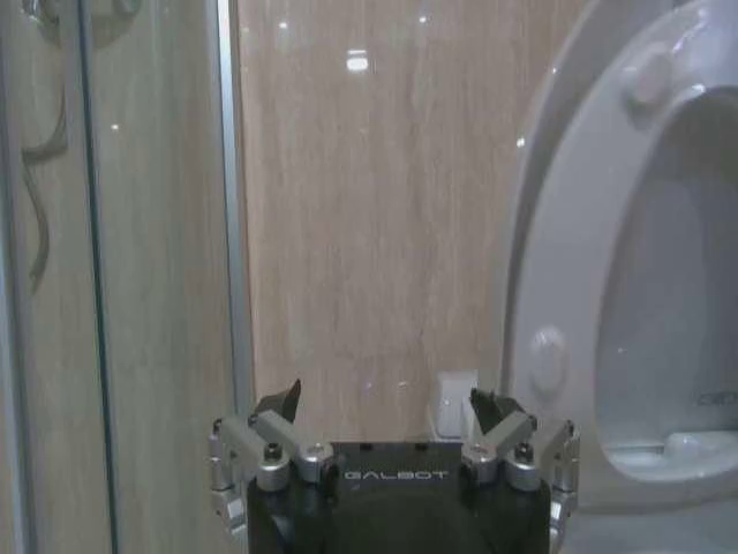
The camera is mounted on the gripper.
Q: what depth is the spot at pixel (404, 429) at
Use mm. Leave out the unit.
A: 714
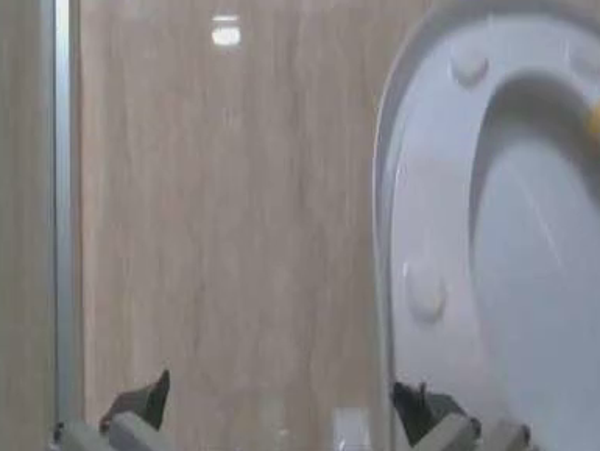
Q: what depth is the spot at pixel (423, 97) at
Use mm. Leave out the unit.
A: 549
